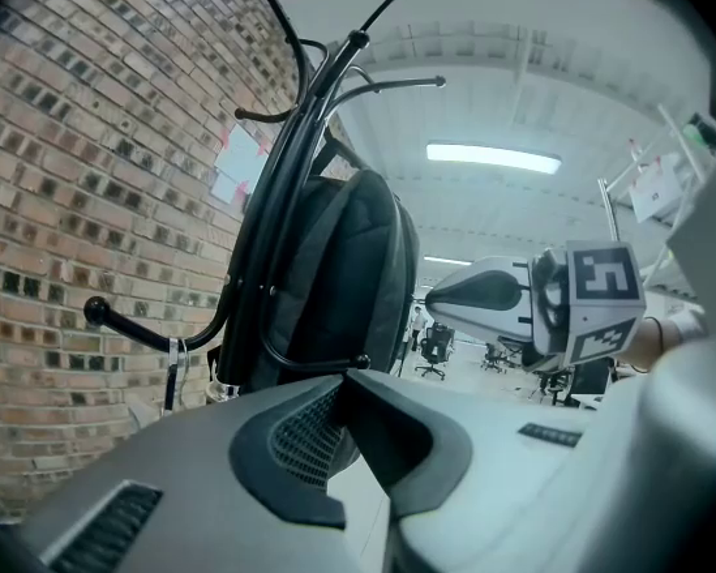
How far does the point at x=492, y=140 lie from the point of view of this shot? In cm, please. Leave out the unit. 159.4
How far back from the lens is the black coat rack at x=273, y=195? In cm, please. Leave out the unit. 19.1
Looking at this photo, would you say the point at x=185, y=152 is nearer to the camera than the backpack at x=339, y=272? Nope
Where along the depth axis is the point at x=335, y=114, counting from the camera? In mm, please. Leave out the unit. 1206
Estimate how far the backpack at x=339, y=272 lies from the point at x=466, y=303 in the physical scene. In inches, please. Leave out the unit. 5.2
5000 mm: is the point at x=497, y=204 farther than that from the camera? Nope
